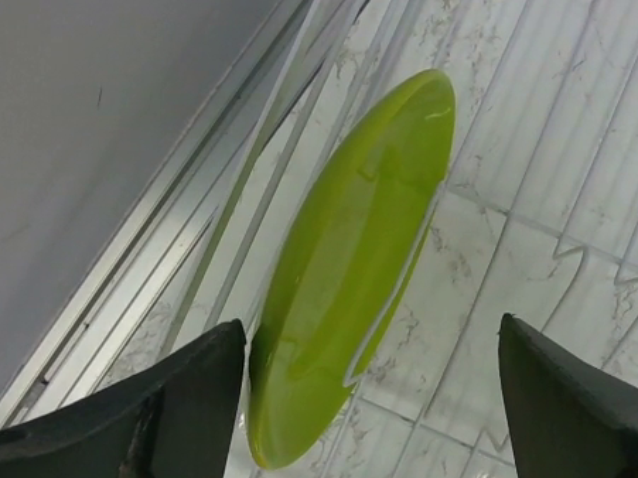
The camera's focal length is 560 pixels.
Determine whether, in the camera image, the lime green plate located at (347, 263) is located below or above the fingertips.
above
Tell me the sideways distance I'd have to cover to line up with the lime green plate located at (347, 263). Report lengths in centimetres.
left by 0.6
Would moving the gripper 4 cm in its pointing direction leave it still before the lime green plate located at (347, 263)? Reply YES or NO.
NO
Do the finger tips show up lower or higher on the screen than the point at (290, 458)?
higher
